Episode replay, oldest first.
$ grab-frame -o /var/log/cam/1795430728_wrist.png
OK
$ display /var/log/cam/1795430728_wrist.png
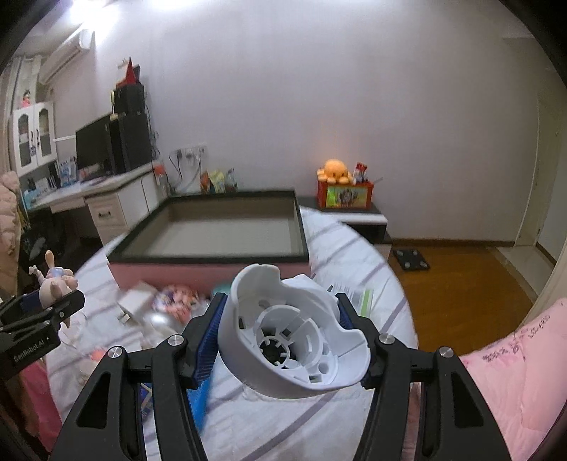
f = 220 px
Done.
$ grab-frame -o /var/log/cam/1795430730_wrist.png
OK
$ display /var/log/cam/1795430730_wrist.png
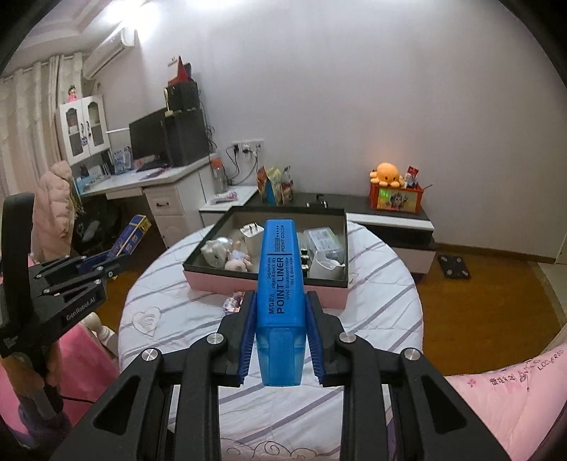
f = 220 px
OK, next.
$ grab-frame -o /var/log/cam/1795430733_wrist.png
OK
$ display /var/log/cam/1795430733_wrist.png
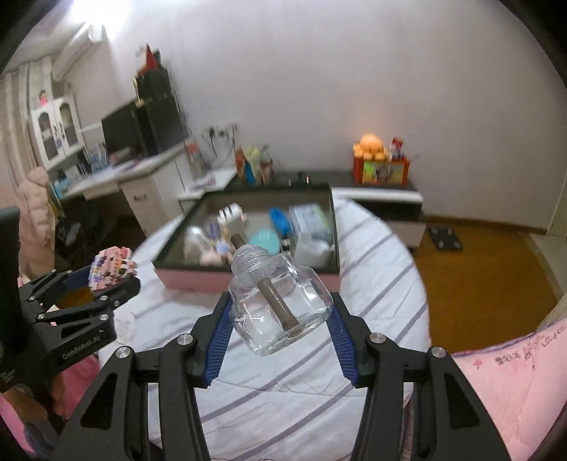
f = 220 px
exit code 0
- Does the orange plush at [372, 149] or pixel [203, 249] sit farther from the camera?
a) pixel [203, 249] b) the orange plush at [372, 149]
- b)
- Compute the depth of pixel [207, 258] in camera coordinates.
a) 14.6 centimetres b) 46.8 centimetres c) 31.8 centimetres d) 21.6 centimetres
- c)
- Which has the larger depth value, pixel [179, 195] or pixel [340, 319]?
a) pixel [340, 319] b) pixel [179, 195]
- b)
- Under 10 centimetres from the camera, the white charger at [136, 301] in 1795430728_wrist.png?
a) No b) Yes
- a)
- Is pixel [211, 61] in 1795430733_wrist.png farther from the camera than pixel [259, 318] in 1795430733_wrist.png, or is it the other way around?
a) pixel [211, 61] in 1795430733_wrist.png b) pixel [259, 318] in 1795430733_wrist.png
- a)
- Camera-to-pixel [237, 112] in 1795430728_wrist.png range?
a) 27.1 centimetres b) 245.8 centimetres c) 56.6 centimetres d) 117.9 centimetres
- d)
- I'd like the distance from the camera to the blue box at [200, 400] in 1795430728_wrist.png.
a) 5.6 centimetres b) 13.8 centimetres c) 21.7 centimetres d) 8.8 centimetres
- b)
